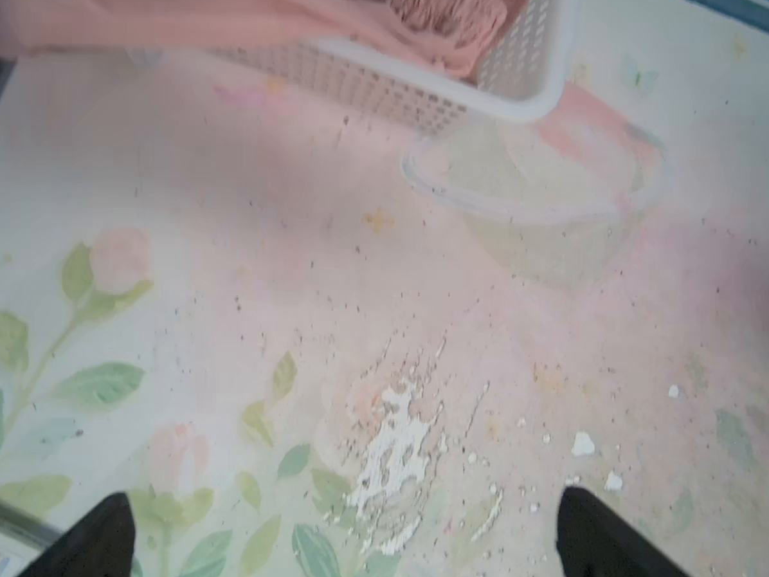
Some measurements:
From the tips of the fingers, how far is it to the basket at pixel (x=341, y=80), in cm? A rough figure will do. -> About 28 centimetres
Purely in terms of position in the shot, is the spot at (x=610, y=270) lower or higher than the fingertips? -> Higher
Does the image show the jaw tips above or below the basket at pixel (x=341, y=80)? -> Below
